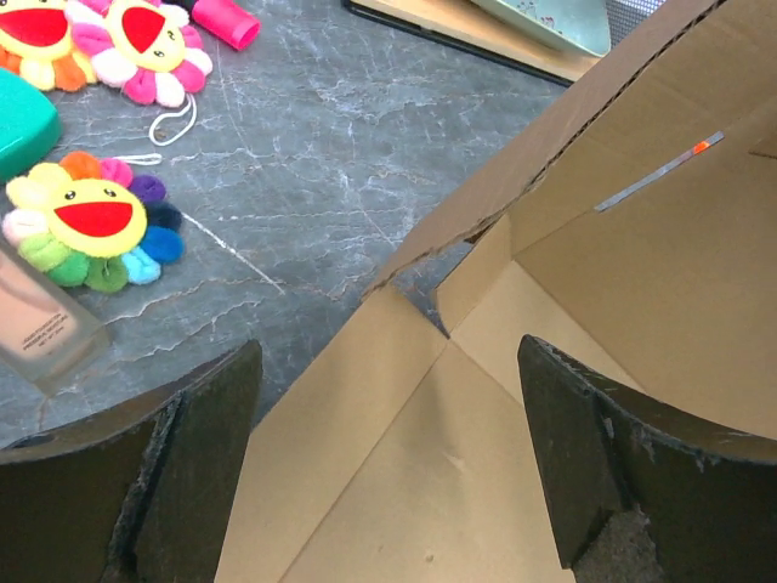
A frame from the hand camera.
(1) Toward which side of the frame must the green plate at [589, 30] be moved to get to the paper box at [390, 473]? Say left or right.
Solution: Left
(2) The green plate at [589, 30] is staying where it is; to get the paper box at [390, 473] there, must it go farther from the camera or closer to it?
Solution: Farther
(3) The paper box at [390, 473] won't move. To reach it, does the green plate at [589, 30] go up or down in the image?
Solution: Down
